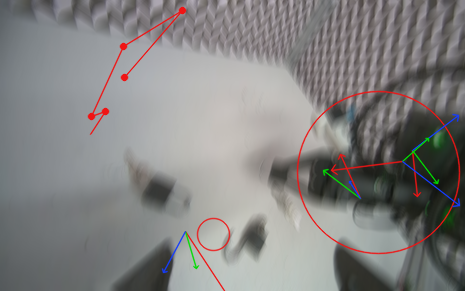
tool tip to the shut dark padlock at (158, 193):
17.7cm
